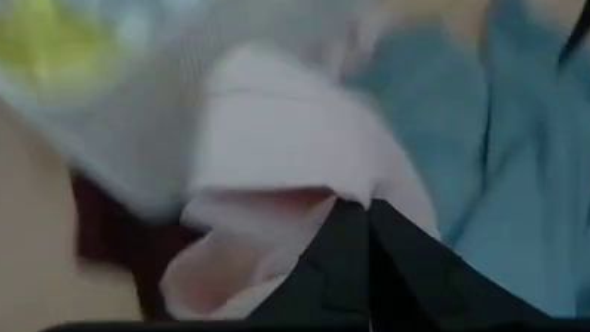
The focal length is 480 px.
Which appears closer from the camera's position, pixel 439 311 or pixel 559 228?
pixel 439 311

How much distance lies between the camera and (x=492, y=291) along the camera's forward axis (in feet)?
0.21

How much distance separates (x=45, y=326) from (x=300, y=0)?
11.01 inches

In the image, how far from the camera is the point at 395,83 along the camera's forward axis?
346mm

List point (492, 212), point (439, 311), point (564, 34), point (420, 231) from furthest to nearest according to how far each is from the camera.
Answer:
point (564, 34) > point (492, 212) > point (420, 231) > point (439, 311)

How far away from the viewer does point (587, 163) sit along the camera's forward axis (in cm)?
36.5

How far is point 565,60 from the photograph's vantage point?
42.5 cm

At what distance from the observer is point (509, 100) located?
368 mm

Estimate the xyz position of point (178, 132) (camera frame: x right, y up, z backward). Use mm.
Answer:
(-65, 19, -274)

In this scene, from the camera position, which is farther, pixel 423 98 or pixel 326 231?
pixel 423 98

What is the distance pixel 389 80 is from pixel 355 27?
8.7cm

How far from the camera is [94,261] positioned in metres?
0.36

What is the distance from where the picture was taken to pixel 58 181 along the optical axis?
14.98 inches

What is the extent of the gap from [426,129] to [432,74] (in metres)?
0.05

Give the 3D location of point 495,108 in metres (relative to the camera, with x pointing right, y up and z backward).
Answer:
(0.158, 0.045, -0.366)

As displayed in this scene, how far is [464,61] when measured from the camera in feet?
1.22

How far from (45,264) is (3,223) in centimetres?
4.5

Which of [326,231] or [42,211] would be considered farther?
[42,211]

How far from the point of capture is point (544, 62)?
0.42 metres

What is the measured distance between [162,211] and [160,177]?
5.4 cm

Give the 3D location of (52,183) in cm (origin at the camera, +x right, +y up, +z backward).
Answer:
(-18.5, -1.3, -38.0)

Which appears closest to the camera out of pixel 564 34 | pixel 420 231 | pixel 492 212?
pixel 420 231
